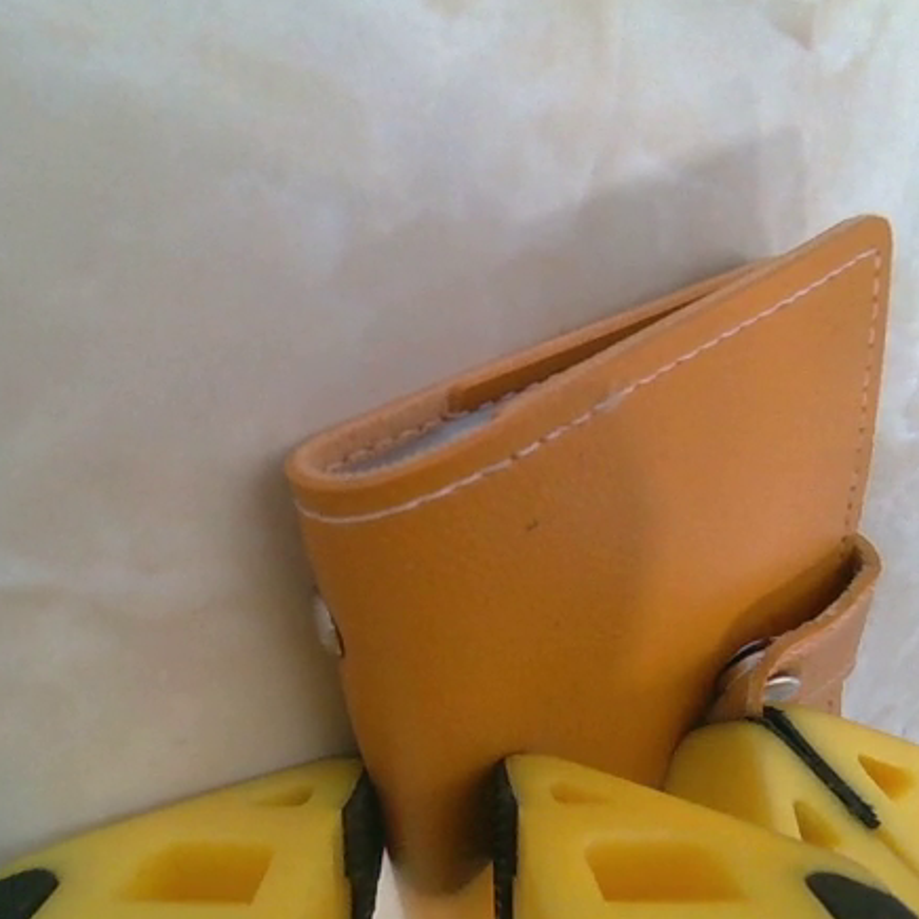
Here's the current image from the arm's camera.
Operator: Relative to the TCP, is the card holder seen at 605,582 off to the right? Answer yes or no.
Robot: yes
Operator: Based on the wrist camera, what up or down move of the end effector aligns it with the card holder seen at 605,582, in m?
Robot: up: 0.027 m
